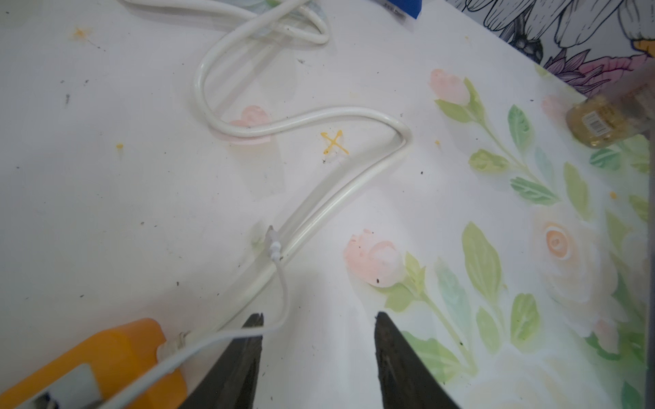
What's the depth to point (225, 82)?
0.189 m.
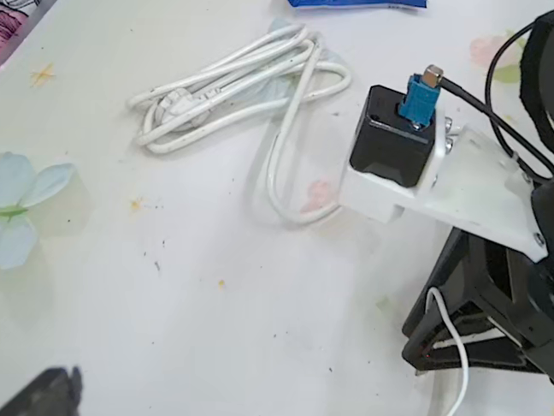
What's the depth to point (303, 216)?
0.437 m.
